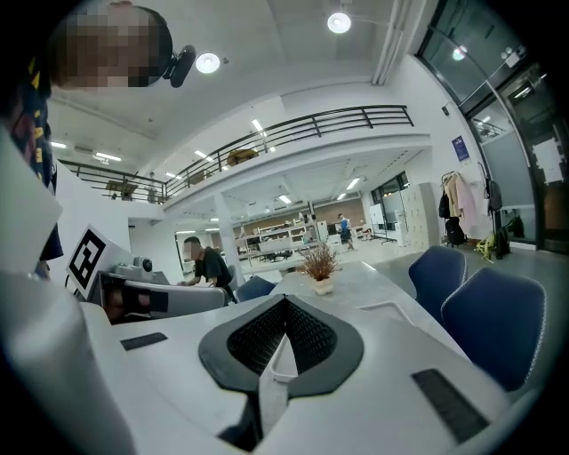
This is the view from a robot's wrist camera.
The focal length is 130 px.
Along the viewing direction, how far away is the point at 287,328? Around 9.5cm.
